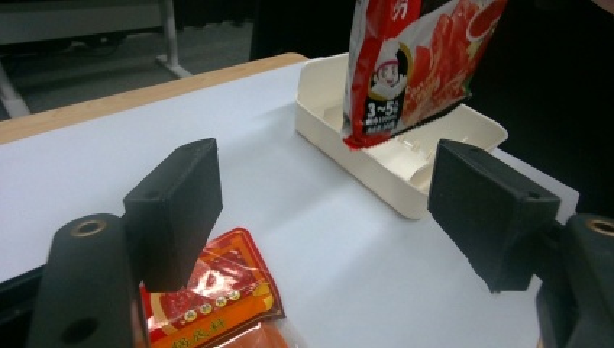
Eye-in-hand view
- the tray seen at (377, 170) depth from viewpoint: 348 mm
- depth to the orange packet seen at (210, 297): 243 mm
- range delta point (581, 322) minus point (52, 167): -266 mm
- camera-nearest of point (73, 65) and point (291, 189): point (291, 189)
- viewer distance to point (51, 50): 1709 mm
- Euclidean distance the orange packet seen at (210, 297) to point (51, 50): 2125 mm
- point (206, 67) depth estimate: 1906 mm
